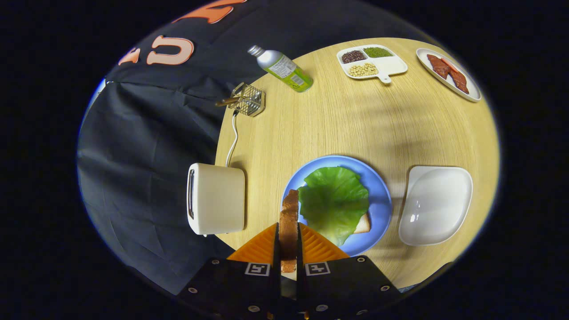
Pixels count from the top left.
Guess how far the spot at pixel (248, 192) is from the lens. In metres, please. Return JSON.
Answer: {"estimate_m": 0.418}
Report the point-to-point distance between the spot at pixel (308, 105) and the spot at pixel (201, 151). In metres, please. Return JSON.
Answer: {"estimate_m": 0.839}
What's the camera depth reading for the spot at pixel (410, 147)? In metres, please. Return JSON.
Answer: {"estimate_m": 0.174}
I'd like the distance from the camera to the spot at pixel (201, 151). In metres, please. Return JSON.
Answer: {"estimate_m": 0.862}
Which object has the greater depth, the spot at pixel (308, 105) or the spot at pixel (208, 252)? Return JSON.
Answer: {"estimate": "spot at pixel (208, 252)"}
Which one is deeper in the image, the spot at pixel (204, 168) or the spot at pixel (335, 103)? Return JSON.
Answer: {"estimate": "spot at pixel (204, 168)"}
